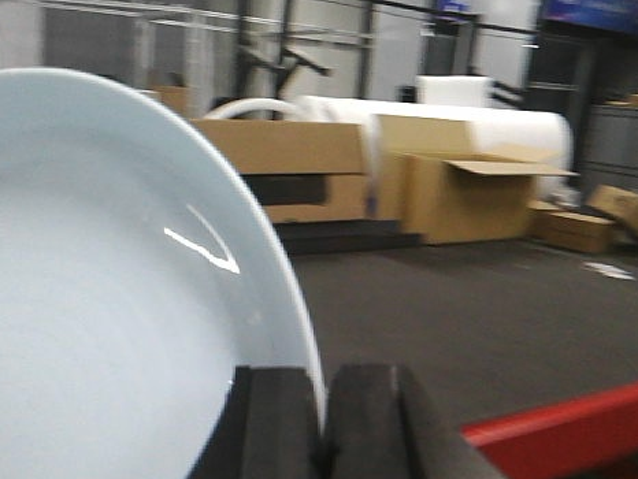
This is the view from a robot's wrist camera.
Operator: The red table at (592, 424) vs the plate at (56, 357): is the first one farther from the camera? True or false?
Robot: true
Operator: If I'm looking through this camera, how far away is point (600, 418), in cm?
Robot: approx. 85.3 cm
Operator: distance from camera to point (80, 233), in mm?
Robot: approx. 183 mm
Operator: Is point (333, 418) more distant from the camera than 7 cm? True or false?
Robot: true
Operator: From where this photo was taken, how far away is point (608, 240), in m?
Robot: approx. 1.953 m
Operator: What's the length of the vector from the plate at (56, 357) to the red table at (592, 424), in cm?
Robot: approx. 80.6 cm
